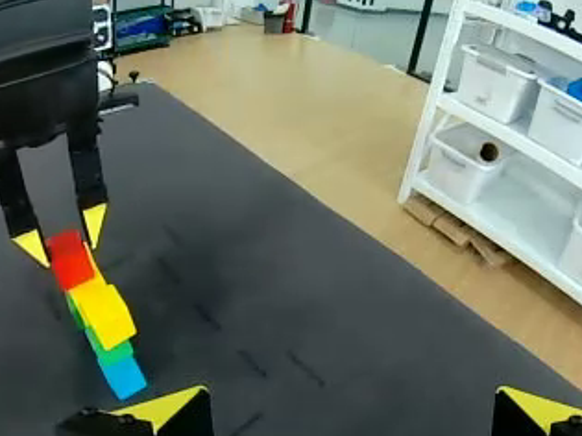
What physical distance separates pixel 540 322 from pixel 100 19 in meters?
3.187

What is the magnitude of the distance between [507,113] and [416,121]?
122.4cm

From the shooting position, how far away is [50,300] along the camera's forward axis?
1.192ft

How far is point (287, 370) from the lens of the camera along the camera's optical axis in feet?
1.063

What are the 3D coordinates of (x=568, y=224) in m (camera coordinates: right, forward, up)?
(1.233, 1.441, -0.003)

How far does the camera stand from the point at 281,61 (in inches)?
120.29

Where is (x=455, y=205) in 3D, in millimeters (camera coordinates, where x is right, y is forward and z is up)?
(671, 1509, 58)

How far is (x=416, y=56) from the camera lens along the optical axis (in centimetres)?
305.9

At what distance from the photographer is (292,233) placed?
0.464 meters

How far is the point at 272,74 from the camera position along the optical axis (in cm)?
280.4

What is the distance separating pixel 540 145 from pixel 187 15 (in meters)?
3.371

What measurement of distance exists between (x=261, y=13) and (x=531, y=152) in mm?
3617

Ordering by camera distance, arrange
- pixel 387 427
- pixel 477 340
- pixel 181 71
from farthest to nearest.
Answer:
1. pixel 181 71
2. pixel 477 340
3. pixel 387 427

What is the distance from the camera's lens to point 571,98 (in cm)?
98.6

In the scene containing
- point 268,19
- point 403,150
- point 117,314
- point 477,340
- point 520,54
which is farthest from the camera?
point 268,19

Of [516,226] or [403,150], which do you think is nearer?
[516,226]

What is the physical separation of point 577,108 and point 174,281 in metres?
1.257

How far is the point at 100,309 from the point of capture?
0.258m

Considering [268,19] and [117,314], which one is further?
[268,19]

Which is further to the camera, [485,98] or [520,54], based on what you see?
[520,54]

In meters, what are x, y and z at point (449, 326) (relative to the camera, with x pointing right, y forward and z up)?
(0.161, 0.366, -0.111)

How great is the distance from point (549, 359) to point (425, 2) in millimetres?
2862

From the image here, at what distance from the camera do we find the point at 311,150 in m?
2.014
